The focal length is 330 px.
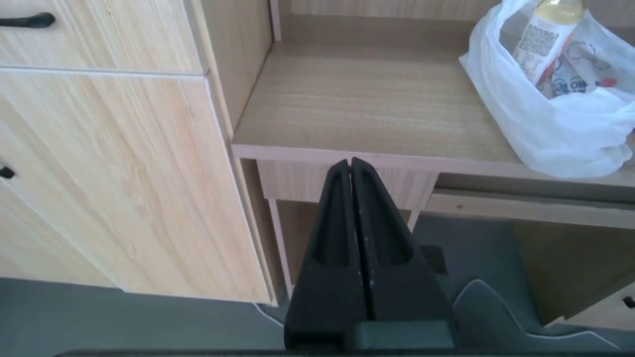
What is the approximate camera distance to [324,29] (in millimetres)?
732

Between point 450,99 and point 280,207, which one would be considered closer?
point 450,99

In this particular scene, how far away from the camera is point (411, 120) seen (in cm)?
53.7

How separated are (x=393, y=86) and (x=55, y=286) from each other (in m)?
1.181

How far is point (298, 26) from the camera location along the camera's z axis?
73.9cm

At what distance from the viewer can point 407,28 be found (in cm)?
74.7

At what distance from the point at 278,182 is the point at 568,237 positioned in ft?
3.011

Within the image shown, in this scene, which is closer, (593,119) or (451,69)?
(593,119)

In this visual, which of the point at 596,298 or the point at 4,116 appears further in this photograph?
the point at 596,298

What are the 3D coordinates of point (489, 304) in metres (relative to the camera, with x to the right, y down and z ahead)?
(0.551, 0.407, 1.085)

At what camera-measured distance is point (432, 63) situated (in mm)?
649

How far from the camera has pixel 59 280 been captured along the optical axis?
93.4cm

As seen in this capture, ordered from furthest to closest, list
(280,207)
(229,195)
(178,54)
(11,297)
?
1. (11,297)
2. (280,207)
3. (229,195)
4. (178,54)

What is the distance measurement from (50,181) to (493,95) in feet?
2.517

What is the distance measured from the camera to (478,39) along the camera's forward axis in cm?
53.5

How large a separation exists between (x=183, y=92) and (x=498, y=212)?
0.552 metres

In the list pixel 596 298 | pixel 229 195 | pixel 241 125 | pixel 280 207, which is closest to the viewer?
pixel 241 125

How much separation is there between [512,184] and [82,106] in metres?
0.682

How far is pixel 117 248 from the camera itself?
2.486 feet

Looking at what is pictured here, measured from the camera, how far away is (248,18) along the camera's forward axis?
0.531 meters

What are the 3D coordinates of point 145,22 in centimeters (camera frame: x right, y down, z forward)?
(-19.9, -17.9, 36.6)

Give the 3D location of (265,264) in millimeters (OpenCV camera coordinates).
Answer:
(-136, 198, 786)

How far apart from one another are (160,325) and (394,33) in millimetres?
1015
